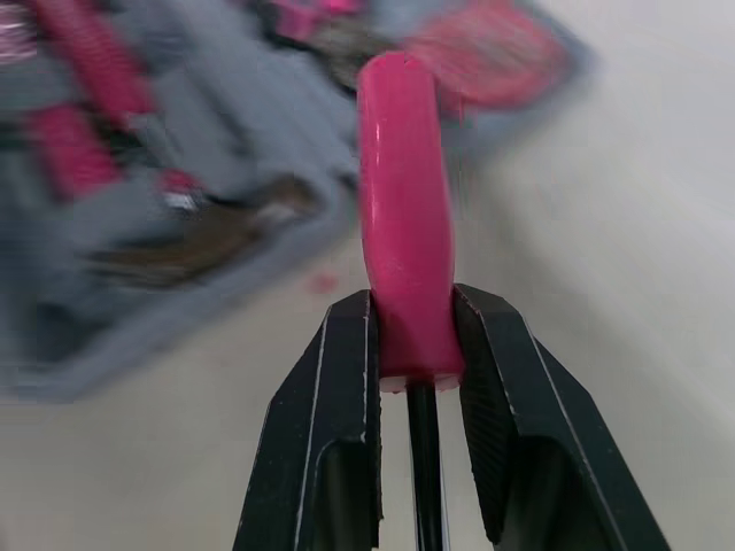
Operator: What depth does the camera see point 322,404 at?
Robot: Its depth is about 6.2 cm.
Operator: What depth does the camera see the pink-handled screwdriver located at 405,208 at?
Robot: Its depth is about 9.7 cm.
Operator: What depth does the camera see point 225,139 at?
Robot: Its depth is about 17.4 cm.
Operator: What depth does the camera see point 515,100 at?
Robot: Its depth is about 17.4 cm.
Operator: What depth does the camera see point 67,44 at?
Robot: Its depth is about 18.9 cm.
Operator: What depth does the camera see point 539,84 at?
Robot: Its depth is about 17.8 cm.
Operator: Depth reading at point 449,51?
Robot: 18.5 cm, roughly.
